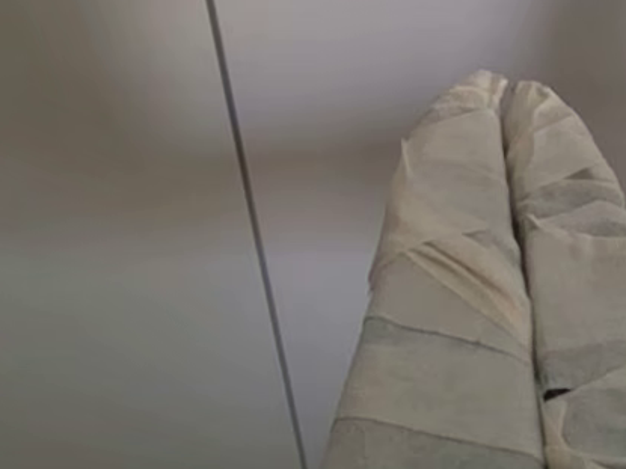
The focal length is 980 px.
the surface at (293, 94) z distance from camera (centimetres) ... 59.5
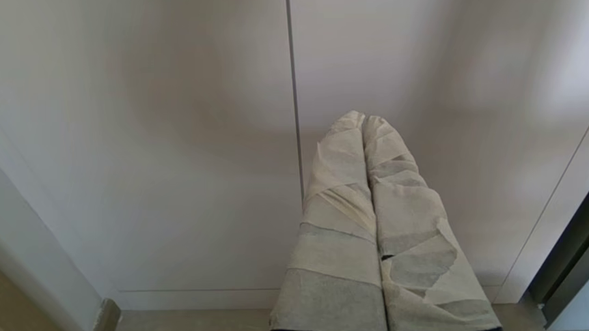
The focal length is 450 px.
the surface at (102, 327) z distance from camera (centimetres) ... 98.6
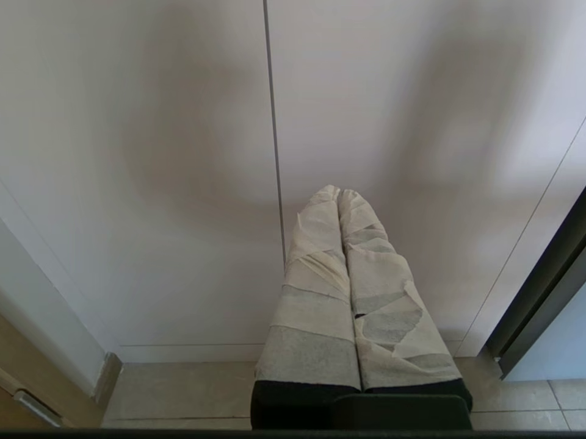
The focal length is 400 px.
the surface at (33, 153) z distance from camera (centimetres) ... 56.8
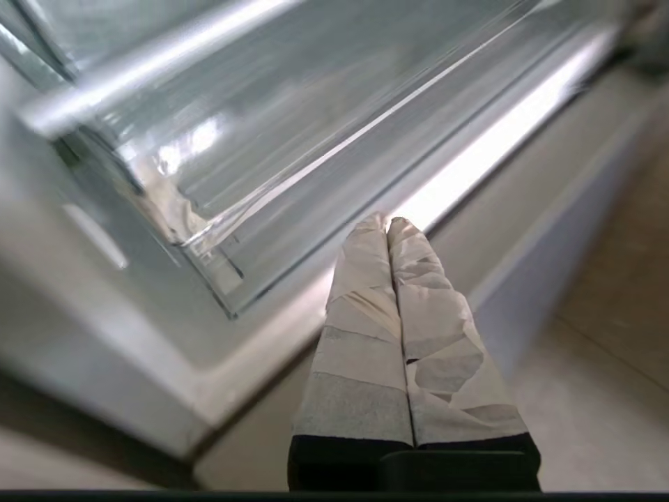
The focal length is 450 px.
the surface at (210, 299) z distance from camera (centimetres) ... 32.2
